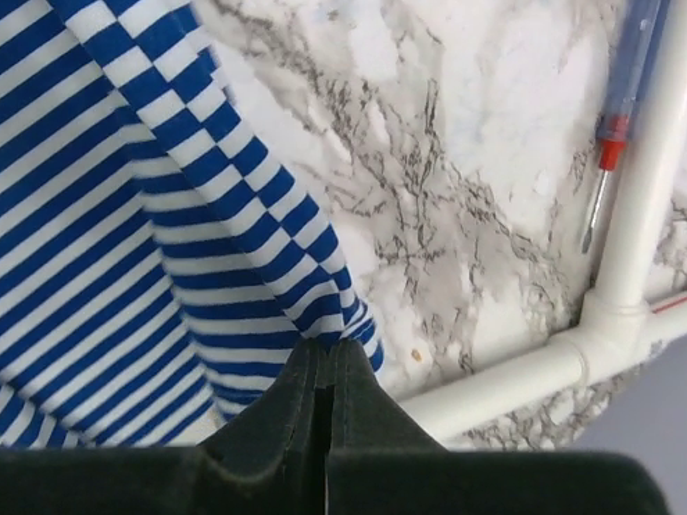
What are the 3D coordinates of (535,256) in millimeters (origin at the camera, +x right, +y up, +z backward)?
(100, 1, -283)

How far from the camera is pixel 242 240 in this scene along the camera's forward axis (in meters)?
0.145

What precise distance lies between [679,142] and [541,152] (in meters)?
0.066

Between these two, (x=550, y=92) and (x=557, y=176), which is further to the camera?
(x=557, y=176)

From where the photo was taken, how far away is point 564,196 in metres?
0.274

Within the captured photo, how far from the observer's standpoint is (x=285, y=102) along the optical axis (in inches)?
7.44

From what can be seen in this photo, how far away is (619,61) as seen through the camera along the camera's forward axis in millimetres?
251

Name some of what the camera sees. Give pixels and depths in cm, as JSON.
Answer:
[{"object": "white pipe", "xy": [657, 150], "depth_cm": 25.8}, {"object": "screwdriver", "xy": [612, 122], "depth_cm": 25.7}]

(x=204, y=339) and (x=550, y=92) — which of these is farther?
(x=550, y=92)

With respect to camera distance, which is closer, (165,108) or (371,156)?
(165,108)

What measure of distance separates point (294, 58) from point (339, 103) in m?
0.023

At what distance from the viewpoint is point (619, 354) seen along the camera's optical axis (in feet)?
0.979

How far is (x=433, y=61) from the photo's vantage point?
8.24 inches

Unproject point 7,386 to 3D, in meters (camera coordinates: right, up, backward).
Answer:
(-0.106, -0.041, -0.171)

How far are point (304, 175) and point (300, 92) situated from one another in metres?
0.030

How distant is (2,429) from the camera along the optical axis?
16.5 centimetres

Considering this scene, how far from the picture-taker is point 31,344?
170mm

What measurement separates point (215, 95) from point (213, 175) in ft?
0.064
